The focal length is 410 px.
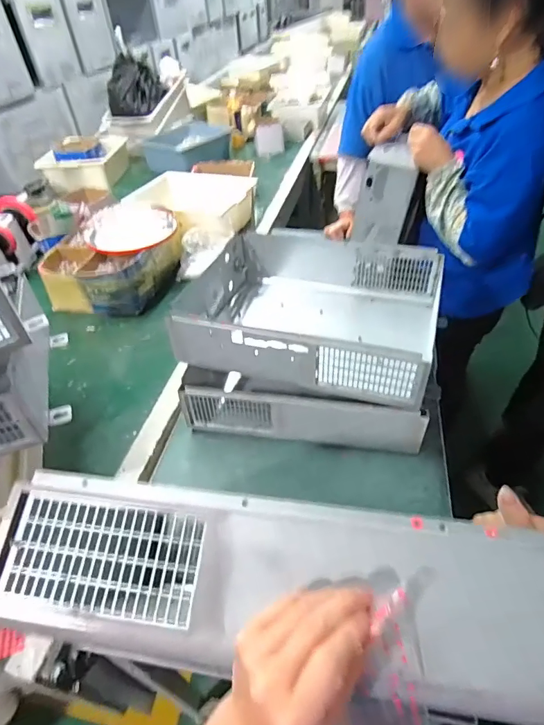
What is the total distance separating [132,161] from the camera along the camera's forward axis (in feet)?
5.738

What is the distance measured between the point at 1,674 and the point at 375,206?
3.320ft

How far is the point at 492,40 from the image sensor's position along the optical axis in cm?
72.0

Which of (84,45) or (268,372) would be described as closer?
(268,372)

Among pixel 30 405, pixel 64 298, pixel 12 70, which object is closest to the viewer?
pixel 30 405

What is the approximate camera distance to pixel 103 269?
41.54 inches

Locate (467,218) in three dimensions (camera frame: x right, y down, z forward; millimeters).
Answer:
(386, -282, 819)

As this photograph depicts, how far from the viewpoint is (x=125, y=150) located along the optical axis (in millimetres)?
1693

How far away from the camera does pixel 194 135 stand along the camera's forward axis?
5.925ft

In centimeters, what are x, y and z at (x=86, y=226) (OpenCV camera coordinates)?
(-48.9, -35.7, 112.0)

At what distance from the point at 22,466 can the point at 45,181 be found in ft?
4.198

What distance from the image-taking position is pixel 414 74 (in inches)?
43.34

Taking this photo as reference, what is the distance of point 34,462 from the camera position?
750 millimetres

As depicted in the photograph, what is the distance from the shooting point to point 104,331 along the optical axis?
39.91 inches

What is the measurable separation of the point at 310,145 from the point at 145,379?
1.392 meters

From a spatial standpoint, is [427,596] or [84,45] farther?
[84,45]

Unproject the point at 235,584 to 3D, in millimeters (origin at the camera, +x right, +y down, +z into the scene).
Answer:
(-25, 157, 283)

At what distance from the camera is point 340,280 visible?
34.06 inches

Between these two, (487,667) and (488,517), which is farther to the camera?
(488,517)

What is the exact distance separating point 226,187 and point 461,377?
3.204ft

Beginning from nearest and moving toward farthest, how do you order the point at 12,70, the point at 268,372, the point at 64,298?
the point at 268,372, the point at 64,298, the point at 12,70

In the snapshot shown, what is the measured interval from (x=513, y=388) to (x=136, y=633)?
145.9 centimetres

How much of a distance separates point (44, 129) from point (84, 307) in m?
1.106
